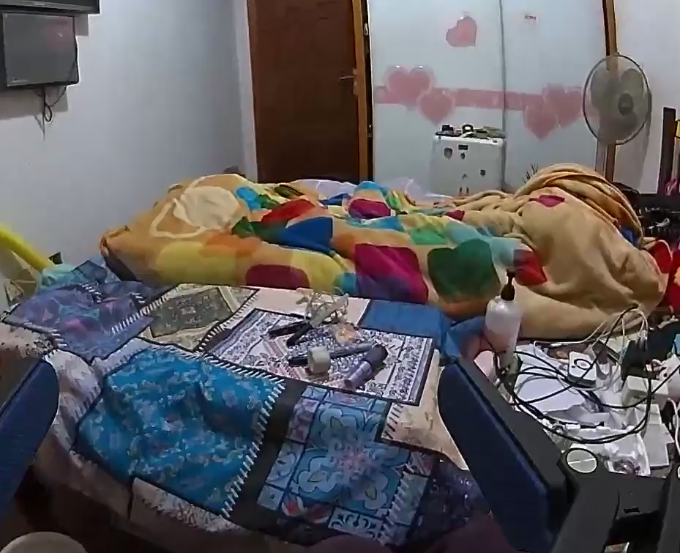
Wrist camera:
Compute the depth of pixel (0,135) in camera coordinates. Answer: 116.6 centimeters
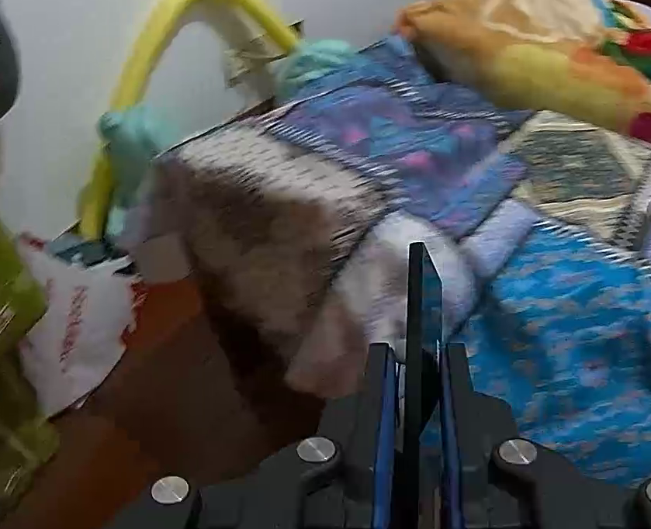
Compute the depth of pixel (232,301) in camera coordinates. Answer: 55.6 centimeters
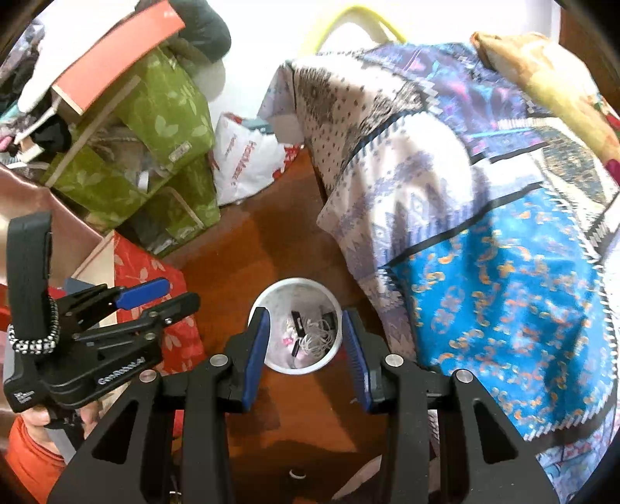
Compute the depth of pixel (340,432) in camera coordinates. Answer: 47.9 centimeters
